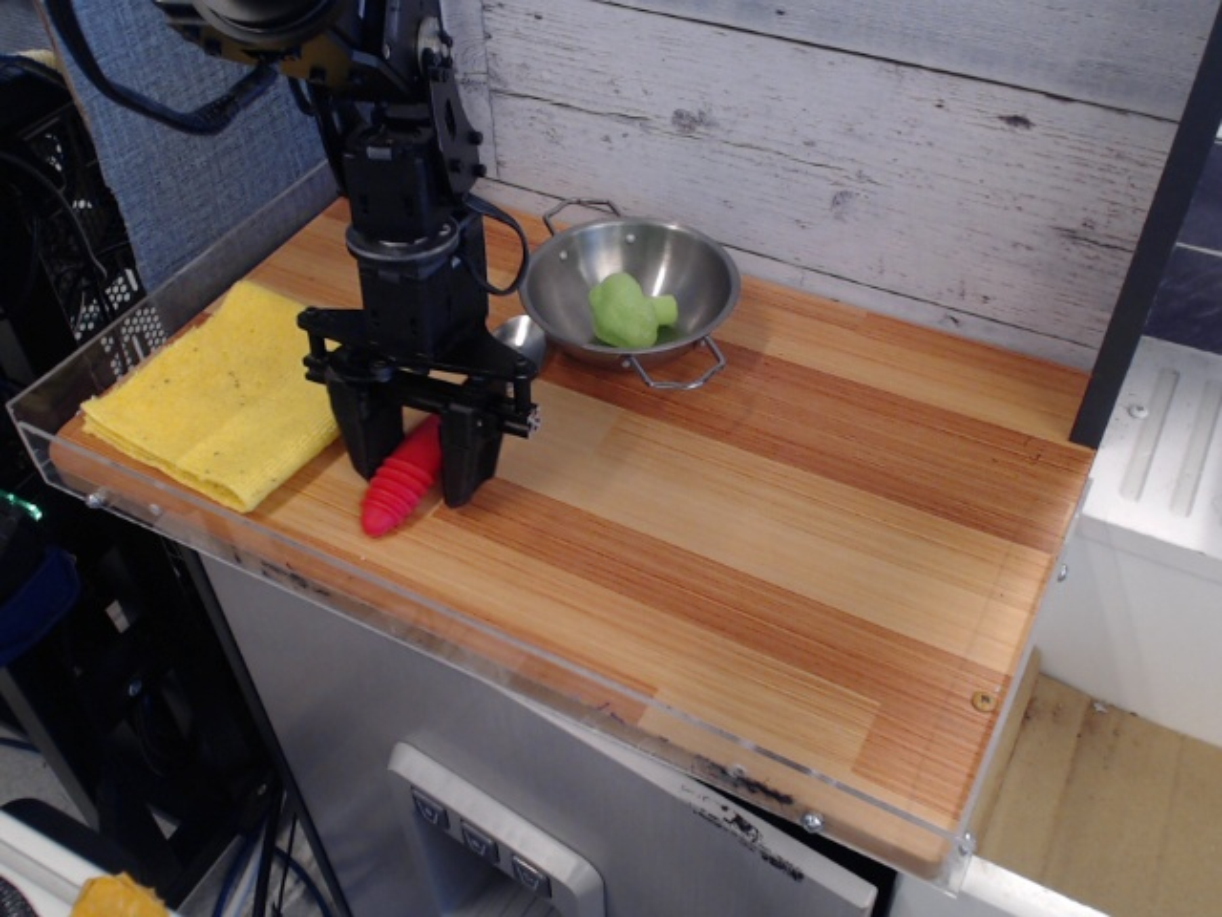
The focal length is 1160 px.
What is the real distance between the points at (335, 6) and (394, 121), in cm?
11.0
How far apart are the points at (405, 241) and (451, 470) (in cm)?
9.3
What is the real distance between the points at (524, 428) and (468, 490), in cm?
3.8
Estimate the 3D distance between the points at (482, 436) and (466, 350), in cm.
3.3
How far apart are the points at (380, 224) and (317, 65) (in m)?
0.074
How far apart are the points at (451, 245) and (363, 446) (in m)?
0.099
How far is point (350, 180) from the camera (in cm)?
39.3
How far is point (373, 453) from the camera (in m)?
0.473
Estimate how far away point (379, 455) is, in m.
0.478
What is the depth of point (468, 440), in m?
0.436
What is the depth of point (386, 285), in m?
0.415
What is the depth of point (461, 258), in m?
0.430
